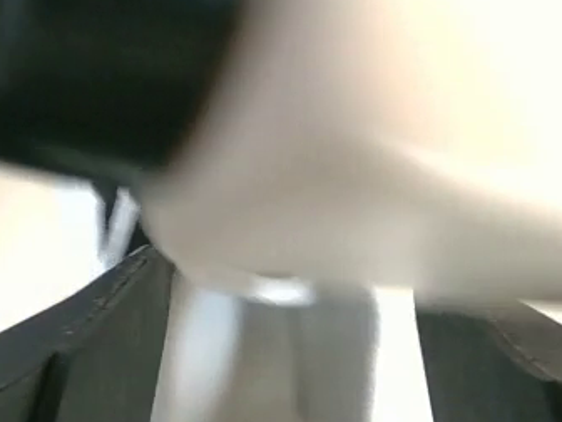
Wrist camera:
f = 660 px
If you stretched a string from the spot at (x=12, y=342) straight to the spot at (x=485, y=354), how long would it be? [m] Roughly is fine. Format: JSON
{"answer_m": 0.07}
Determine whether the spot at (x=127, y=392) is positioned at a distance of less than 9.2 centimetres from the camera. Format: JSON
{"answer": false}
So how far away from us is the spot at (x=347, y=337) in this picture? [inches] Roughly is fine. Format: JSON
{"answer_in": 7}
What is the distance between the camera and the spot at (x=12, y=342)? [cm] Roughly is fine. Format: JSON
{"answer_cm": 9}
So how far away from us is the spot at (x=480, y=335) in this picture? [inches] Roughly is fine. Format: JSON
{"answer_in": 4}
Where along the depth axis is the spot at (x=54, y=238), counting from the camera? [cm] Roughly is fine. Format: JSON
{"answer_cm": 22}
